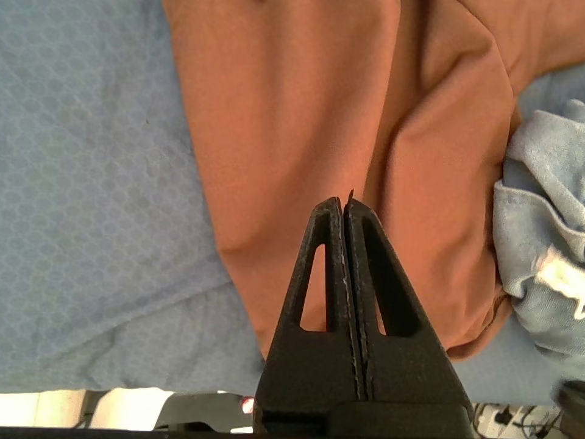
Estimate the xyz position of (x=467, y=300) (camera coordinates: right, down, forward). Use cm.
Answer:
(13.0, 6.0, 28.9)

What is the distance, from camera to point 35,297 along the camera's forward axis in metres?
0.21

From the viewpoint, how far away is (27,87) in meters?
0.19

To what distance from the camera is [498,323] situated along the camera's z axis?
12.96 inches

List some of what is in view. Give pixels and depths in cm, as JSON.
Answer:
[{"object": "brown shorts", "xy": [306, 122], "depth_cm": 22.6}]

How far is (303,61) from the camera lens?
22.0cm

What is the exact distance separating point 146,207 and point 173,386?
132 mm

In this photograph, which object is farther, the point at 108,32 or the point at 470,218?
the point at 470,218

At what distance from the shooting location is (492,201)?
0.30m

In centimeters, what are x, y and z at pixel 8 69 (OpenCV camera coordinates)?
(-13.0, -6.9, 18.8)

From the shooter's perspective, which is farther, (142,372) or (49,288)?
(142,372)

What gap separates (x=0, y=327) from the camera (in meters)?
0.21

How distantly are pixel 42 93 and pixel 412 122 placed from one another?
0.20m

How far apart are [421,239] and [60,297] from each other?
0.22 metres

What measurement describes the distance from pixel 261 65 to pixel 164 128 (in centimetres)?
6.2

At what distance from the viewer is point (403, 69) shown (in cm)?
24.2

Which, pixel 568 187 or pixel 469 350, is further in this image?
pixel 469 350

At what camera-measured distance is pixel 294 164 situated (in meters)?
0.23
